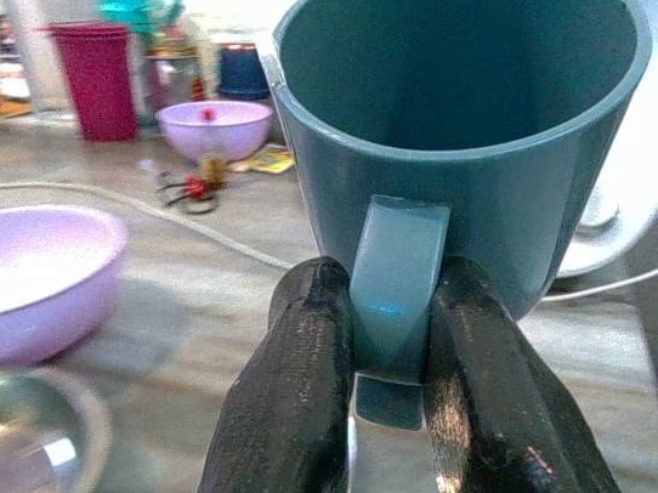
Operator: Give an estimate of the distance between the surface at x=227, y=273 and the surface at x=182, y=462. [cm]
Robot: 17.7 centimeters
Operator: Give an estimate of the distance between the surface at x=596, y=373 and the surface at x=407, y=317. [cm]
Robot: 25.8 centimeters
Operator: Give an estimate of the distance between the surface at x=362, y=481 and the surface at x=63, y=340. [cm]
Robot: 18.7 centimeters
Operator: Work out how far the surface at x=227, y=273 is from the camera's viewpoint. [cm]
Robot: 39.0 centimeters
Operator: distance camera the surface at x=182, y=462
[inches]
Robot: 9.2 inches
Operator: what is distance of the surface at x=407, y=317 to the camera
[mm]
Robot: 81 millimeters
